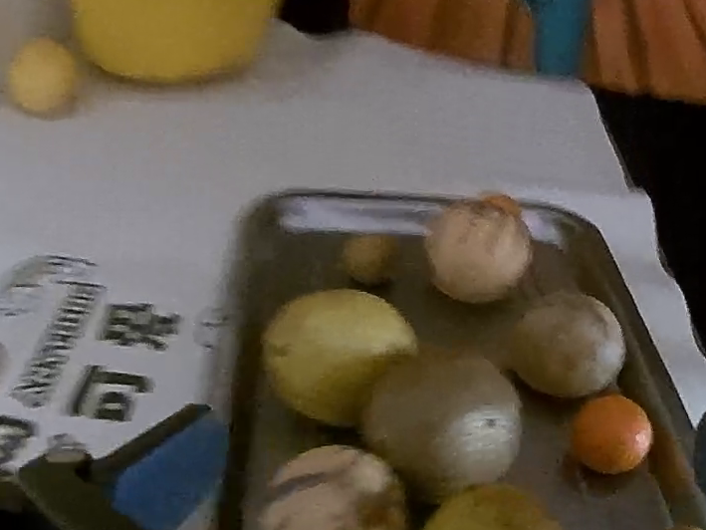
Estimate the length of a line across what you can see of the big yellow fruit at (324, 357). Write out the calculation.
Physical size ≈ 5.4 cm
Endpoints: (287, 405), (374, 296)
Size in the image = sqrt((374 - 287)^2 + (405 - 296)^2) = 139 px
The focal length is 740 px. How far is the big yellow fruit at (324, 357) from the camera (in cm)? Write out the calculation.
Depth = focal length * physical size / size in the image = 740 * 5.4 / 139 = 28.7 cm
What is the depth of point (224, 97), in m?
0.541
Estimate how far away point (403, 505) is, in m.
0.230
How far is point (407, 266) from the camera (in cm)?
39.7
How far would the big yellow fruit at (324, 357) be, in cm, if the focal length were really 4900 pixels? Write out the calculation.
Depth = focal length * physical size / size in the image = 4900 * 5.4 / 139 = 190.4 cm
